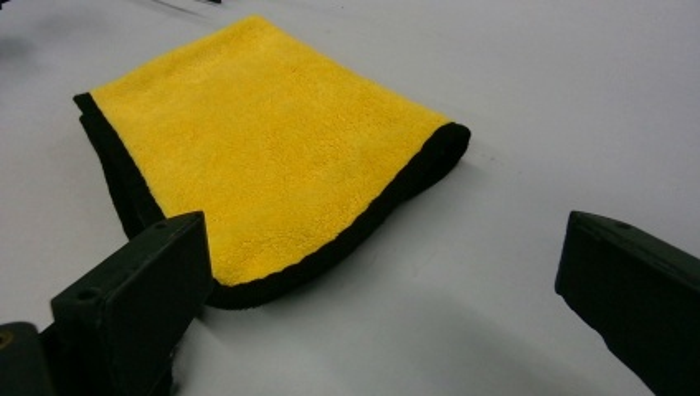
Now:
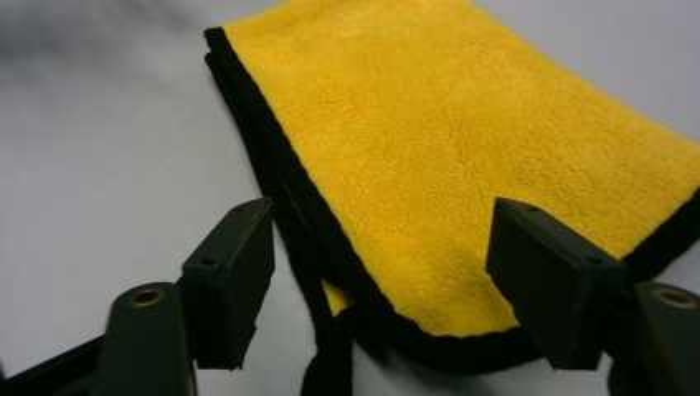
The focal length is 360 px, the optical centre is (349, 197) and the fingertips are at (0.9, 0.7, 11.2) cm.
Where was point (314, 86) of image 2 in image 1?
[164, 125]
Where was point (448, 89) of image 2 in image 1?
[269, 108]
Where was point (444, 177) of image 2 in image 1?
[258, 173]
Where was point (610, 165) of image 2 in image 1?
[378, 139]
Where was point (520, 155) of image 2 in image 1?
[317, 145]
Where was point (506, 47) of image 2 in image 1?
[318, 68]
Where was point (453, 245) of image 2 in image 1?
[254, 219]
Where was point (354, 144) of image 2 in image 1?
[191, 162]
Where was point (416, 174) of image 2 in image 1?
[237, 174]
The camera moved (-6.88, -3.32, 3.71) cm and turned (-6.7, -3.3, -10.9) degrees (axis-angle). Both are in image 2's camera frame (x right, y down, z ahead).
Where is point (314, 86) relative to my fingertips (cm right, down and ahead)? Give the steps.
Same point in image 1: (164, 125)
Lens distortion: small
Corrected for the turn = (164, 125) rotated by (6.7, 3.3, 10.9) degrees = (204, 50)
Shift in x = 204 − 314 = -110 px
Pixels from centre = 204 − 349 = -145 px
Depth = (focal length × move right − pixels from centre × move ahead) / shift = (360 × (-6.88) − (-145) × 3.71) / (-110) = (-2476.8 − (-537.95)) / (-110) = -1938.85 / (-110) = 17.6 cm
Right of the camera = (x − centre x) × depth / focal length = (314 − 349) × 17.6 / 360 = -1.7 cm
Down from the camera = (y − centre y) × depth / focal length = (86 − 197) × 17.6 / 360 = -5.4 cm
Offset = (right, down, depth) − fingertips = (-1.7, -5.4, 17.6) − (0.9, 0.7, 11.2) = (-2.6, -6.1, 6.4) cm
Would the fingertips close on that exact spot? no
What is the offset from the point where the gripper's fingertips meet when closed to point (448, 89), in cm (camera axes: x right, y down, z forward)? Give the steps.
Same point in image 1: (269, 108)
Lens distortion: small
Corrected for the turn = (269, 108) rotated by (6.7, 3.3, 10.9) degrees = (311, 51)
Shift in x = 311 − 448 = -137 px
Pixels from centre = 311 − 349 = -38 px
Depth = (focal length × move right − pixels from centre × move ahead) / shift = (360 × (-6.88) − (-38) × 3.71) / (-137) = (-2476.8 − (-140.98)) / (-137) = -2335.82 / (-137) = 17.0 cm
Right of the camera = (x − centre x) × depth / focal length = (448 − 349) × 17.0 / 360 = 4.7 cm
Down from the camera = (y − centre y) × depth / focal length = (89 − 197) × 17.0 / 360 = -5.1 cm
Offset = (right, down, depth) − fingertips = (4.7, -5.1, 17.0) − (0.9, 0.7, 11.2) = (3.8, -5.8, 5.8) cm
Would the fingertips close on that exact spot? no
